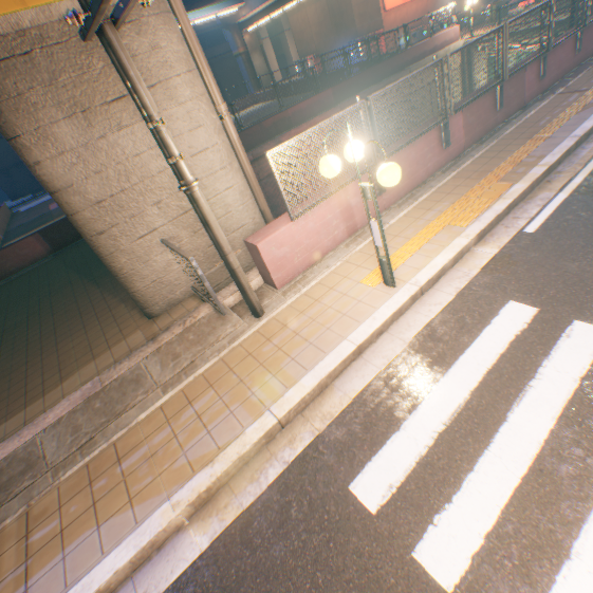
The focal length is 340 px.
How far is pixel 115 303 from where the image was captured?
7.72 metres

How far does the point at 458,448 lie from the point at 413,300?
219 centimetres

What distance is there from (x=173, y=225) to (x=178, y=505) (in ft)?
14.5

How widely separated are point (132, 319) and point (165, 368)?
203cm

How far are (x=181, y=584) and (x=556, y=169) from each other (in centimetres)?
875

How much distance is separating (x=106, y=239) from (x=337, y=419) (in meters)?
4.64

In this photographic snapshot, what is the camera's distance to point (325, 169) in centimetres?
417

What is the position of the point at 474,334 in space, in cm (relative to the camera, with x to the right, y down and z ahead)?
(226, 48, 425)

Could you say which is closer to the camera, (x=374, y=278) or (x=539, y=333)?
(x=539, y=333)

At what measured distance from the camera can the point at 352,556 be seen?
9.78 ft

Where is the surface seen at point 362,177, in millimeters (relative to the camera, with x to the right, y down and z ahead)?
(1279, -2329, 6442)

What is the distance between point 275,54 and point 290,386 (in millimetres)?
61592

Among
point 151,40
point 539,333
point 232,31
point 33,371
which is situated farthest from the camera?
point 232,31

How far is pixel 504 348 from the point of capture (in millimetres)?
3959

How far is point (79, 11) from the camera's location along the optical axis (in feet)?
14.9

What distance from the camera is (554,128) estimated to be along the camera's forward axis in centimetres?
750

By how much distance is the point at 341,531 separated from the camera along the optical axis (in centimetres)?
315

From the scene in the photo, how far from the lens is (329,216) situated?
627 centimetres

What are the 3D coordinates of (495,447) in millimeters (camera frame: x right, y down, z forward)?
(1891, 1428, 3210)

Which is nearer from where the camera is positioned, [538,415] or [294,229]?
[538,415]

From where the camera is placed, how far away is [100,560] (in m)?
3.52

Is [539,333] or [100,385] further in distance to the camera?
[100,385]

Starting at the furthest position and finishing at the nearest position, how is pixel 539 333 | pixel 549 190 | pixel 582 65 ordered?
pixel 582 65 → pixel 549 190 → pixel 539 333
